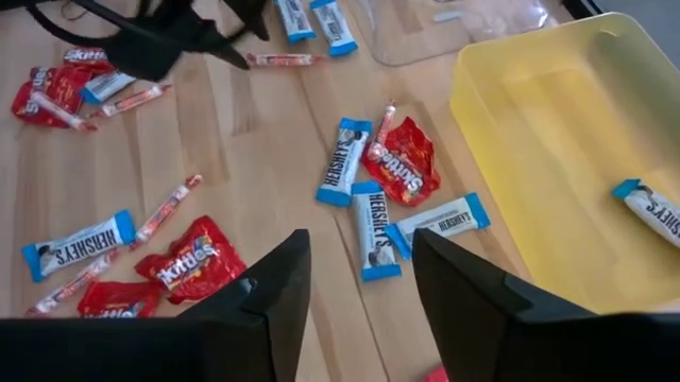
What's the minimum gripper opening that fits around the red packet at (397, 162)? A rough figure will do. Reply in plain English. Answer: 0.07 metres
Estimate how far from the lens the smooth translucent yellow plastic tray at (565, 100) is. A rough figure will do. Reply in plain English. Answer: It's about 0.38 metres away.
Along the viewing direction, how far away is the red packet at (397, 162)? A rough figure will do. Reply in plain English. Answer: That's 0.34 metres.
